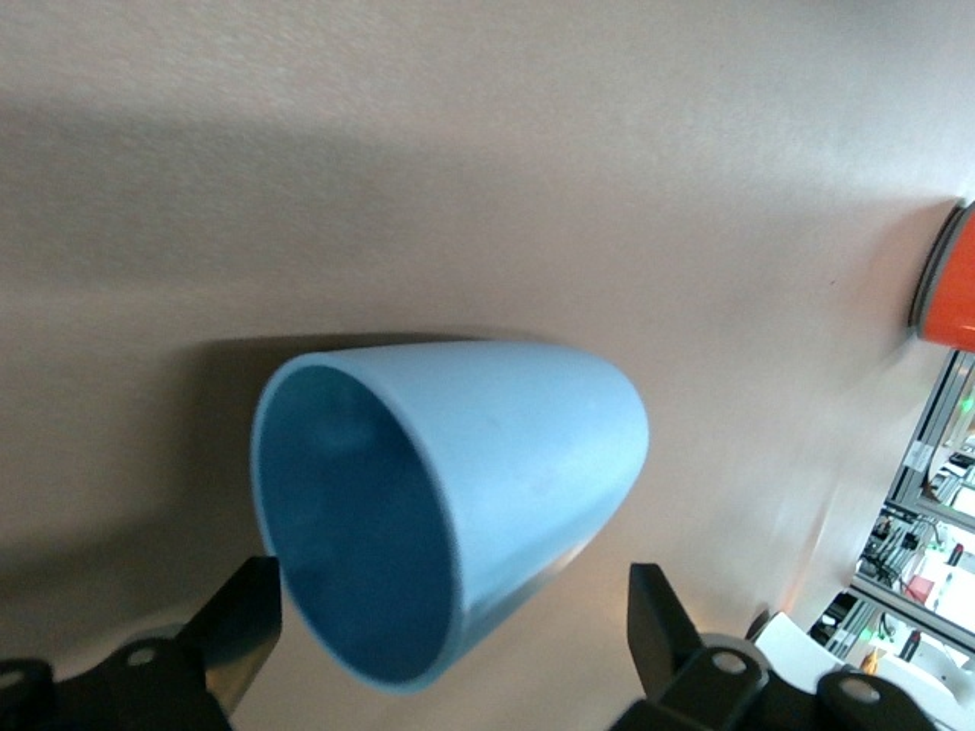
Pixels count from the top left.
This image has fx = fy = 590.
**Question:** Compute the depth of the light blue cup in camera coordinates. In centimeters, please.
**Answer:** approx. 11.8 cm

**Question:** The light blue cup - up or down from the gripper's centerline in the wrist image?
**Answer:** up

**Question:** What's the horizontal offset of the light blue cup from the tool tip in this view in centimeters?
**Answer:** right by 0.4 cm

